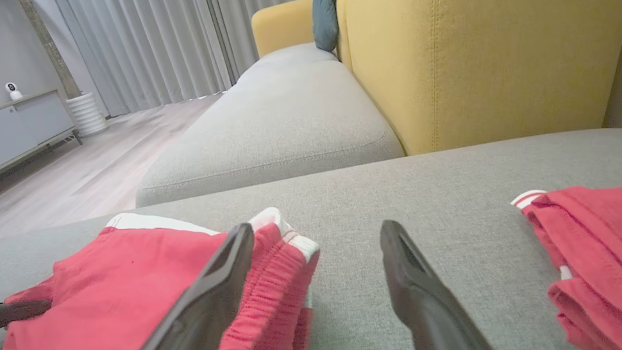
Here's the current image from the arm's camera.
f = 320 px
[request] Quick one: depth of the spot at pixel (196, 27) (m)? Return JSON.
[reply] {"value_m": 3.48}
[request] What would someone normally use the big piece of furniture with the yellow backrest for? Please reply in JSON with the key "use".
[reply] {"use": "sitting or lounging"}
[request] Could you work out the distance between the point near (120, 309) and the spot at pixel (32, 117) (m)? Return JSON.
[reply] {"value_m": 2.98}
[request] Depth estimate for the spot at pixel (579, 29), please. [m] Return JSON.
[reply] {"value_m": 0.44}
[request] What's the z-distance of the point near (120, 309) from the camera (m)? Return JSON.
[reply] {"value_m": 0.22}
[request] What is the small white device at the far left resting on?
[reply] The small white device is on top of a low grey cabinet.
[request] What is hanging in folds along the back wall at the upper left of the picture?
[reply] Grey curtains
